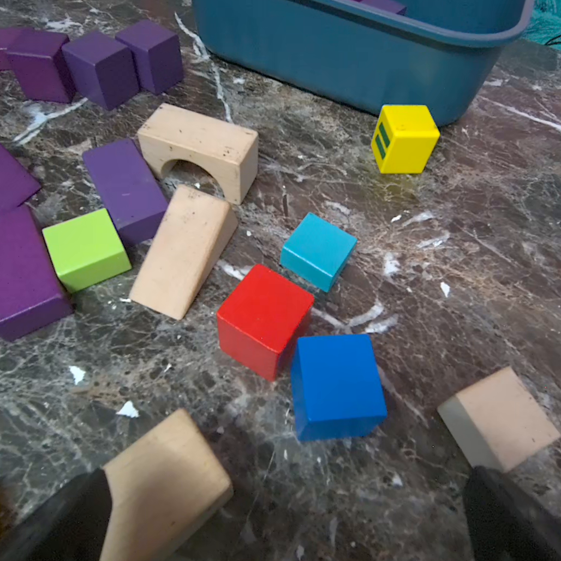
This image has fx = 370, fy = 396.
<question>Reading the image line by line, starting at the top like a page of text, which of the blue cube at pixel (338, 385) or the tan wedge at pixel (157, 479) comes earlier?</question>
<answer>The blue cube</answer>
<question>If the robot finishes with the tan arch at pixel (198, 145) and moves on to the loose purple bricks at pixel (13, 269), is its sideways motion in the image to the left or right?</question>
<answer>Left</answer>
<question>With y measured upward from the image's bottom edge, which of the tan wedge at pixel (157, 479) or the loose purple bricks at pixel (13, 269) comes first when sorting by y descending?</question>
<answer>The loose purple bricks</answer>
<question>Which side of the lime-green cube at pixel (84, 246), right or left in the camera view, faces away from the red cube at pixel (261, 317)?</question>
<answer>Left</answer>
<question>Which half, top or bottom, does the tan wedge at pixel (157, 479) occupy after the frame is given a three-quarter turn clockwise?</question>
<answer>Bottom</answer>
<question>In top-left-origin pixel coordinates, would checking whether the y of the blue cube at pixel (338, 385) is below the y of the lime-green cube at pixel (84, 246) numerically return true?</question>
<answer>No</answer>
